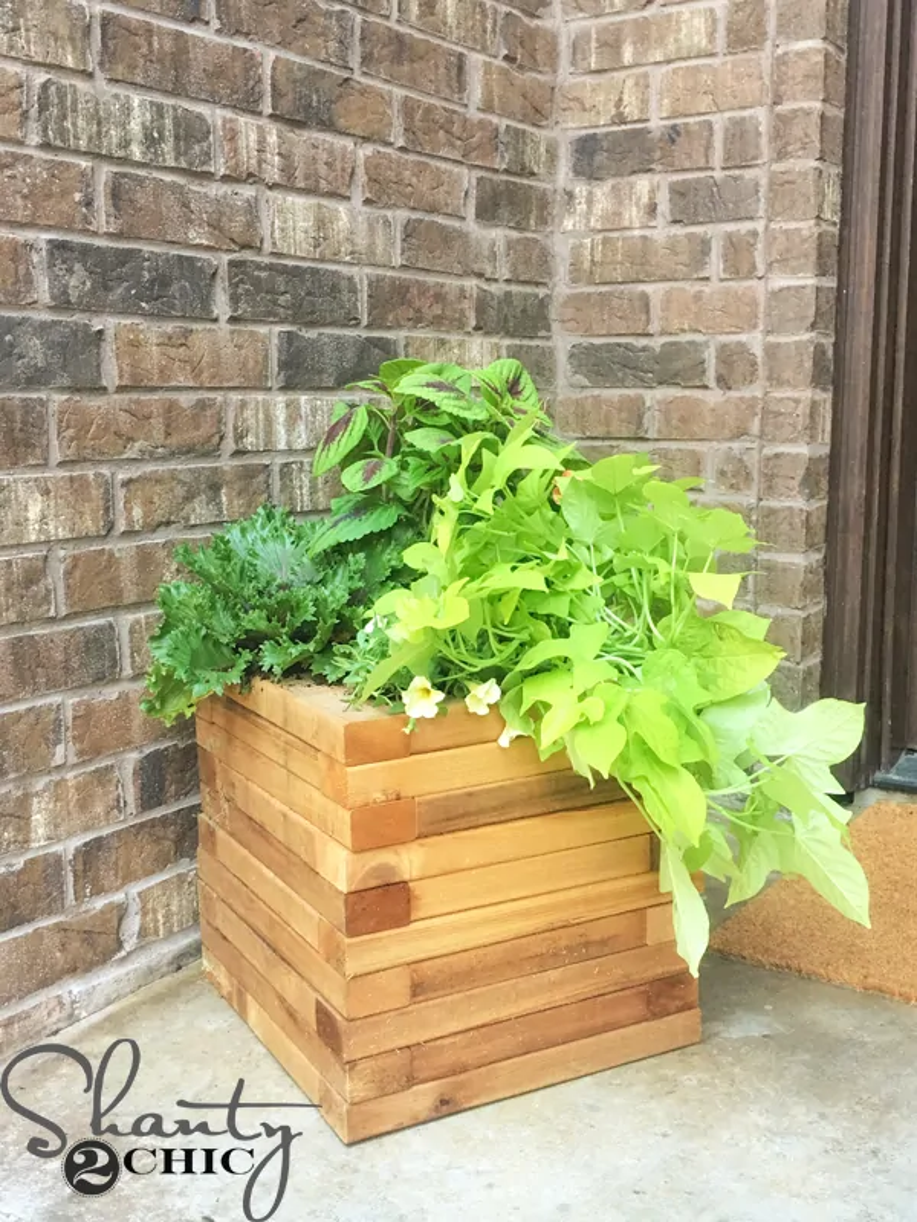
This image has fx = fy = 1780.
(1) Judging by the image, how wide do you think the horizontal wood plank located at 492,1001 is? [feet] Tell me briefly.
Solution: Just about 0.1 ft.
(2) Give me the width of the wooden planter box, please. [feet] Tell me briefly.
Solution: 1.2 ft
(3) Estimate how far from the lens the wooden planter box is. [feet] Tell me briefly.
Solution: The camera is 5.2 ft from the wooden planter box.
(4) From end to end, how long is the chartreuse leaf located at 685,908? [feet] Tell me briefly.
Solution: Somewhere around 0.4 ft.
(5) I want to know how far the chartreuse leaf located at 685,908 is from the horizontal wood plank located at 492,1001. [feet] Tell me briefly.
Solution: That's roughly 0.7 ft.
